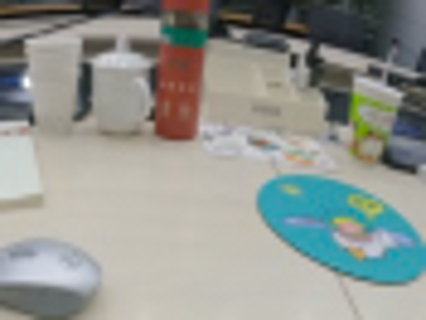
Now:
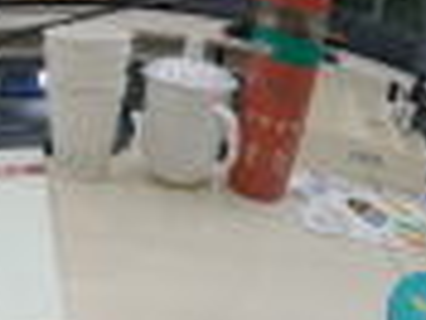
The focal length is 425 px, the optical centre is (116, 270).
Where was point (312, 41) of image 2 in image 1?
[199, 30]
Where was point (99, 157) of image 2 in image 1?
[65, 122]
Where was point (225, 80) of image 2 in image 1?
[143, 62]
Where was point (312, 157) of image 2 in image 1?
[222, 112]
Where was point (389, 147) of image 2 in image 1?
[286, 100]
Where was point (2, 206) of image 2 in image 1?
[4, 149]
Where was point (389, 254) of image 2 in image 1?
[273, 166]
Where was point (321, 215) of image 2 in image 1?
[220, 146]
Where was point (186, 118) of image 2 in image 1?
[118, 89]
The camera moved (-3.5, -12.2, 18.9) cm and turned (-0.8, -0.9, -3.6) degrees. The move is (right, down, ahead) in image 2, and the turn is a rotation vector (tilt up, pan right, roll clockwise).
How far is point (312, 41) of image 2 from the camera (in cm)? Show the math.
Same point in image 1: (199, 30)
Lens distortion: too large to triangulate
Estimated depth: about 30.1 cm
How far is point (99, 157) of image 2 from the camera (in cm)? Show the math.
Same point in image 1: (65, 122)
Lens distortion: too large to triangulate
Estimated depth: about 39.1 cm
